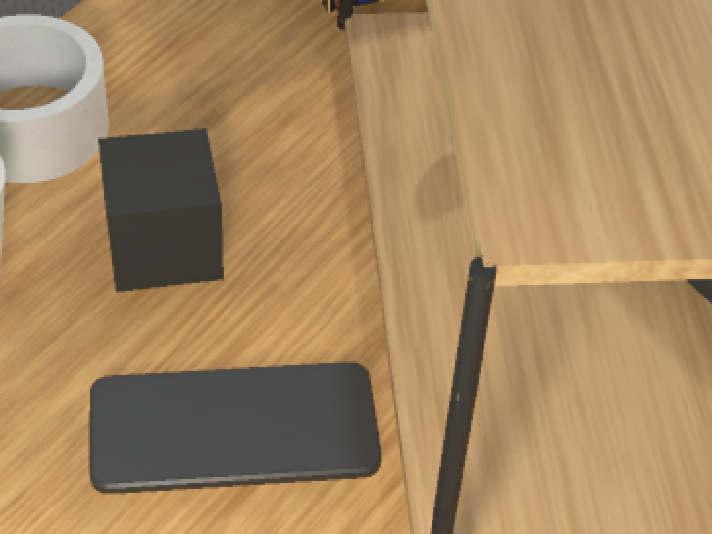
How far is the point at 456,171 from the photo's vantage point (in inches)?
35.25

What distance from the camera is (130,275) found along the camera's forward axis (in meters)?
0.827

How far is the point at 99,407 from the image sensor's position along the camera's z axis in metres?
0.771

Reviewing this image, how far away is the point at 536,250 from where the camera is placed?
52.2cm

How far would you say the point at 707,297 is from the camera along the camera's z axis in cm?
82.4

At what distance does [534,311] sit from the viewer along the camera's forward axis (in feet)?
2.709
